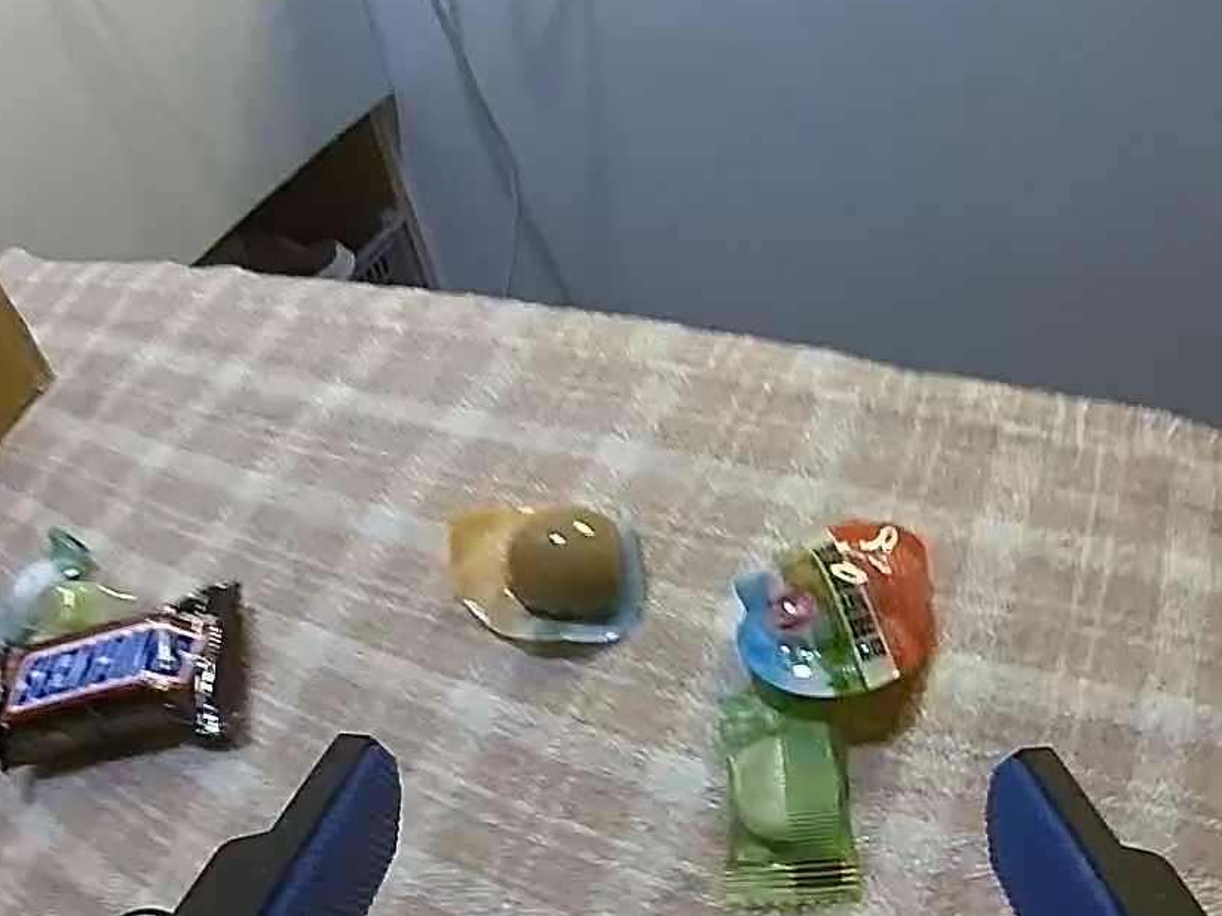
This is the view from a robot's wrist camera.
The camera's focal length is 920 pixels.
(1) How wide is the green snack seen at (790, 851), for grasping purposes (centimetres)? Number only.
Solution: 2.2
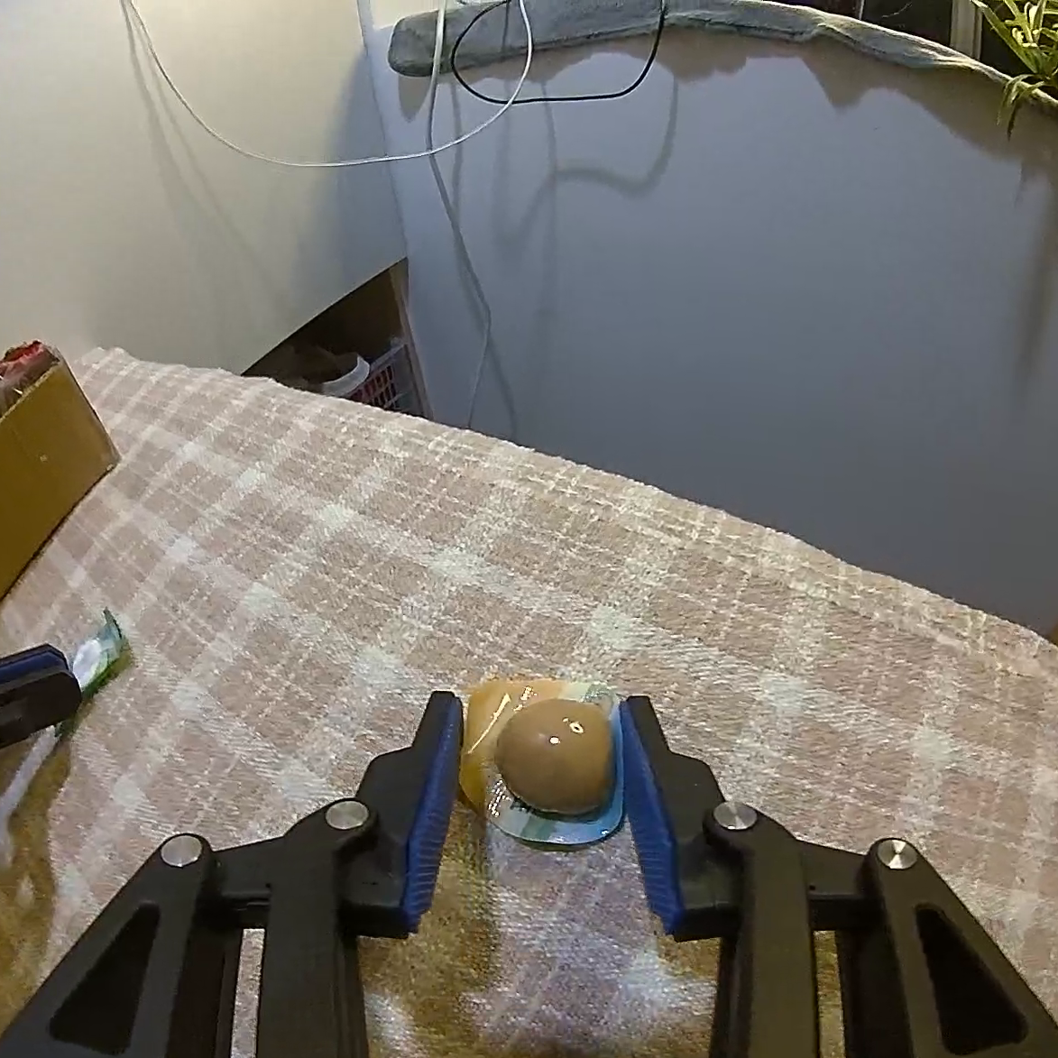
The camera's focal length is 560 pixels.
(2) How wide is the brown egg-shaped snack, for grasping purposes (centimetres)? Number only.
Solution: 2.5
